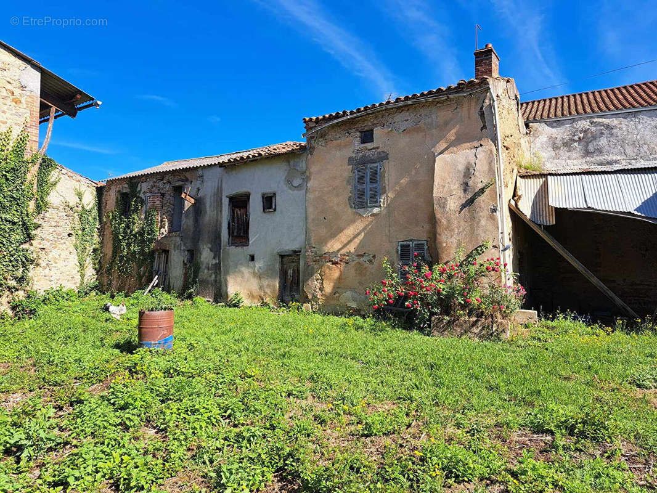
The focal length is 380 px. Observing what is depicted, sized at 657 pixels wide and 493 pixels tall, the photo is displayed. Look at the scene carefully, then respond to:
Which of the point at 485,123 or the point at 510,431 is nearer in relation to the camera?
the point at 510,431

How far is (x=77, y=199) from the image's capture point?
53.1ft

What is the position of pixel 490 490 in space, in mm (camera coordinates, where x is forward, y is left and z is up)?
(3441, -1457, -2192)

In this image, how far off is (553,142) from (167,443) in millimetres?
15732

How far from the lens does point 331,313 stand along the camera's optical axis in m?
11.8

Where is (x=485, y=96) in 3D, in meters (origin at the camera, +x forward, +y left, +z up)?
(9.76, -3.99, 3.82)

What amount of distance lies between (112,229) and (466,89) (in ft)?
50.0

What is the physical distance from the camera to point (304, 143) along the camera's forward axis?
1303 cm

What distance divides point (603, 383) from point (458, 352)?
2187 mm

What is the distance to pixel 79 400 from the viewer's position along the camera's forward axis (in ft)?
17.5

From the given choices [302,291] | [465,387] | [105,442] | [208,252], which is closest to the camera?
[105,442]

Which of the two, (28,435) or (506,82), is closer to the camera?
(28,435)

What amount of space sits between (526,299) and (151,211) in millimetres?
14855

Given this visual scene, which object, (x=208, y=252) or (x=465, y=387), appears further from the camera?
(x=208, y=252)

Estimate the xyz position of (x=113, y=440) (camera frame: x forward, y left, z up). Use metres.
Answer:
(4.29, 2.40, -2.17)

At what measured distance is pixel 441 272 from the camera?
9.38 meters

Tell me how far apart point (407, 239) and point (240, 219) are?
22.8 feet

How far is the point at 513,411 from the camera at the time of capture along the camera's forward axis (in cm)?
472

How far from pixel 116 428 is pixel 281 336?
14.3ft

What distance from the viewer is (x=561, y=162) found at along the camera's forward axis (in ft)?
46.9

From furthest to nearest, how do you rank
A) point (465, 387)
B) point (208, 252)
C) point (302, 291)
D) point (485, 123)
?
point (208, 252)
point (302, 291)
point (485, 123)
point (465, 387)

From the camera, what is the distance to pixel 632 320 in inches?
379

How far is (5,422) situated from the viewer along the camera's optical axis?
4617 millimetres
